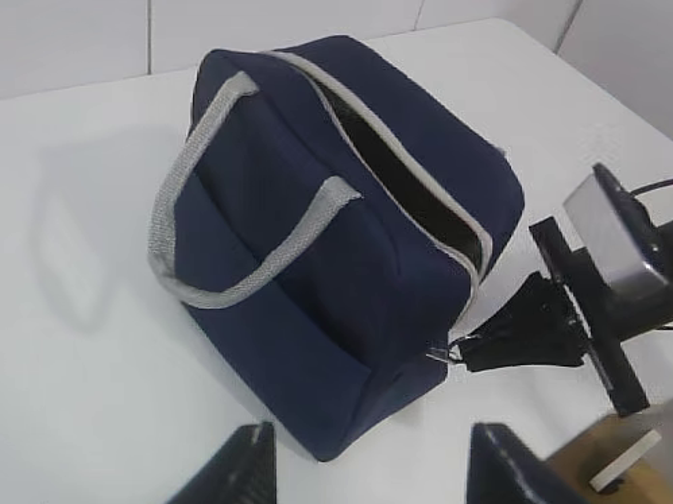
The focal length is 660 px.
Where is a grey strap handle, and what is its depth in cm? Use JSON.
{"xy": [336, 193], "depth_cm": 36.1}
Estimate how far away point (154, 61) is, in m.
0.736
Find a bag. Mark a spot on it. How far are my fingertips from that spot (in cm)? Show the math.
Where the fingertips would meet: pixel (374, 470), depth: about 12.0 cm
Bag: pixel (332, 220), depth: about 37.7 cm
Forward = object depth - fingertip depth = 37.7 - 12.0 = 25.7 cm
Right of the fingertips: about -1.9 cm
Down from the fingertips: about -7.5 cm
Distance = sqrt(forward^2 + right^2 + down^2) = sqrt(25.7^2 + (-1.9)^2 + (-7.5)^2) = 26.8 cm
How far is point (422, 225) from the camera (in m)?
0.380
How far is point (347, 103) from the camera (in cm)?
41.2
